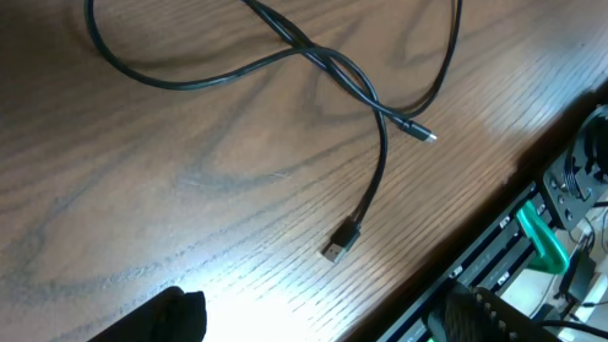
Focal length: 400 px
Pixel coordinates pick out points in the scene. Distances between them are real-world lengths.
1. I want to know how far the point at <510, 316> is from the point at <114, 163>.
23.5 centimetres
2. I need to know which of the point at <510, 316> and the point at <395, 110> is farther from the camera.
the point at <395, 110>
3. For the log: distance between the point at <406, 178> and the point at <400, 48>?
11.1 centimetres
